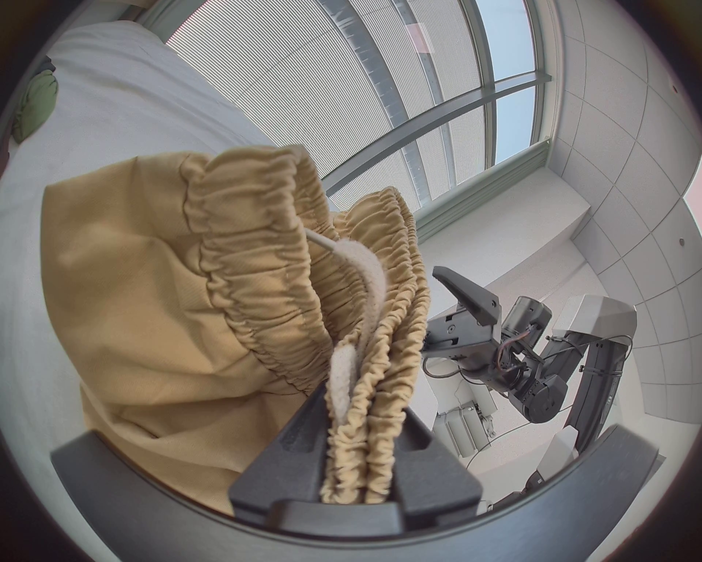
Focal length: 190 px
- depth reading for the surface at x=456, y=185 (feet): 5.4
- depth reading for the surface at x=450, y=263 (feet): 5.8
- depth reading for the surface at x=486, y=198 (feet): 5.6
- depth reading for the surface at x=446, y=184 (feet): 5.2
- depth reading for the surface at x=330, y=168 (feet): 4.2
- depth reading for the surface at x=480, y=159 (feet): 4.8
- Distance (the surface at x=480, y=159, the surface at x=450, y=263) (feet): 3.7
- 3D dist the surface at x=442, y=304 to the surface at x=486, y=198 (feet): 4.2
